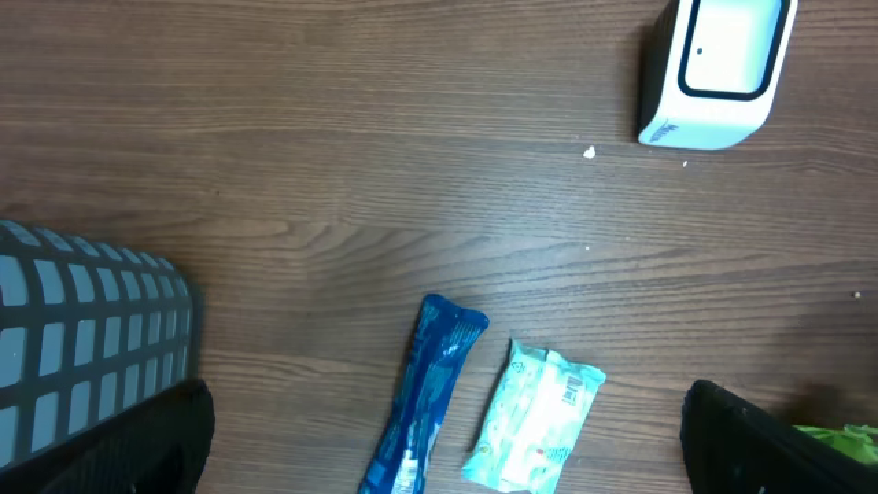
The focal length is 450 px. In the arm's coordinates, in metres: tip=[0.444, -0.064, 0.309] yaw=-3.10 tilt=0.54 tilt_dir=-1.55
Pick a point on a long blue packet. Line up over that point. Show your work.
Long blue packet: at (453, 327)
Going straight down, the gripper lands at: (435, 316)
Offset right in the picture ≈ 0.015 m
Offset up in the picture ≈ -0.009 m
Picture right, in the arm's axes = (cos(yaw), sin(yaw)) = (cos(-3.10), sin(-3.10)) = (-0.999, -0.042)
Picture up, in the arm's axes = (-sin(yaw), cos(yaw)) = (0.042, -0.999)
Move = offset right · picture right + offset up · picture up = 0.015 · (-0.999, -0.042) + (-0.009) · (0.042, -0.999) = (-0.015, 0.008) m
Target = tip + move = (0.444, -0.064) + (-0.015, 0.008) = (0.429, -0.056) m
Length of the move = √((-0.015)² + 0.008²) = 0.017 m
Lined up already (within 0.02 m)? 0.017 < 0.02, so yes
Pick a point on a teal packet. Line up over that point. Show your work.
Teal packet: at (546, 390)
Going straight down, the gripper lands at: (435, 316)
Offset right in the picture ≈ 0.094 m
Offset up in the picture ≈ -0.061 m
Picture right, in the arm's axes = (cos(yaw), sin(yaw)) = (cos(-3.10), sin(-3.10)) = (-0.999, -0.042)
Picture up, in the arm's axes = (-sin(yaw), cos(yaw)) = (0.042, -0.999)
Move = offset right · picture right + offset up · picture up = 0.094 · (-0.999, -0.042) + (-0.061) · (0.042, -0.999) = (-0.096, 0.057) m
Target = tip + move = (0.444, -0.064) + (-0.096, 0.057) = (0.348, -0.007) m
Length of the move = √((-0.096)² + 0.057²) = 0.112 m
Lined up already (within 0.02 m)? 0.112 ≥ 0.02, so no
